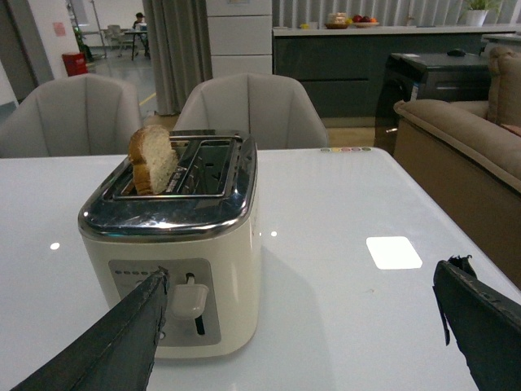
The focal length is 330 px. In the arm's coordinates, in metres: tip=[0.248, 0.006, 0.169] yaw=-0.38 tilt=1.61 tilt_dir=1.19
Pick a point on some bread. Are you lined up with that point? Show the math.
Bread: at (152, 158)
Spot straight below the gripper: below the picture
Offset right in the picture ≈ -0.124 m
Offset up in the picture ≈ 0.238 m
Picture right, in the arm's axes = (cos(yaw), sin(yaw)) = (cos(-0.38), sin(-0.38)) = (0.929, -0.371)
Picture up, in the arm's axes = (-sin(yaw), cos(yaw)) = (0.371, 0.929)
Move = offset right × picture right + offset up × picture up = -0.124 × (0.929, -0.371) + 0.238 × (0.371, 0.929) = (-0.027, 0.267) m
Target = tip + move = (0.248, 0.006) + (-0.027, 0.267) = (0.221, 0.273) m
Distance to move = √((-0.027)² + 0.267²) = 0.268 m
Lined up (within 0.02 m)? 0.268 ≥ 0.02, so no
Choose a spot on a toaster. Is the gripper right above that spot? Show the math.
Toaster: at (194, 231)
Spot straight below the gripper: below the picture
Offset right in the picture ≈ -0.065 m
Offset up in the picture ≈ 0.135 m
Picture right, in the arm's axes = (cos(yaw), sin(yaw)) = (cos(-0.38), sin(-0.38)) = (0.929, -0.371)
Picture up, in the arm's axes = (-sin(yaw), cos(yaw)) = (0.371, 0.929)
Move = offset right × picture right + offset up × picture up = -0.065 × (0.929, -0.371) + 0.135 × (0.371, 0.929) = (-0.010, 0.150) m
Target = tip + move = (0.248, 0.006) + (-0.010, 0.150) = (0.238, 0.156) m
Distance to move = √((-0.010)² + 0.150²) = 0.150 m
Lined up (within 0.02 m)? 0.150 ≥ 0.02, so no
